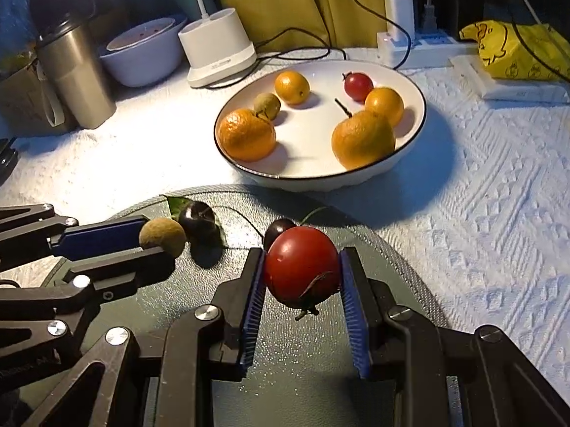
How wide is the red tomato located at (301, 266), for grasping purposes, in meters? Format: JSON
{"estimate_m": 0.029}

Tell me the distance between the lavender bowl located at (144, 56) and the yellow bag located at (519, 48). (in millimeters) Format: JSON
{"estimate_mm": 443}

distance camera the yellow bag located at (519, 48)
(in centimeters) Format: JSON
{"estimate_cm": 20.9}

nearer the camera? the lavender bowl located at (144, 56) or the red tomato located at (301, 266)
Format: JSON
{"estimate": "red tomato"}

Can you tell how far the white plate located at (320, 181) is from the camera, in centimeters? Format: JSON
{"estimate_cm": 17.8}

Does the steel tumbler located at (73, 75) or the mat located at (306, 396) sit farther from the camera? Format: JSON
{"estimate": "steel tumbler"}

